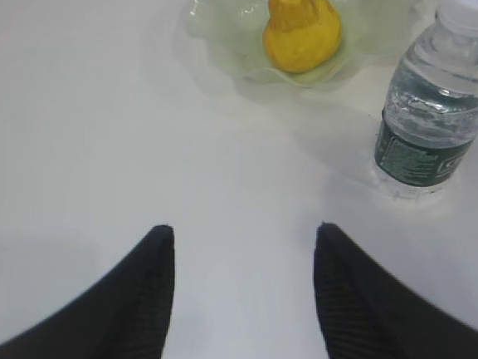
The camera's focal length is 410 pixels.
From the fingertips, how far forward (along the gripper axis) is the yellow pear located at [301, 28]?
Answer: 0.273 metres
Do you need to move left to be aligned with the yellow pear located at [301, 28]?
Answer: No
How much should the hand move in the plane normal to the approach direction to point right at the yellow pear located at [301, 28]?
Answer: 0.054 metres right, 0.040 metres up
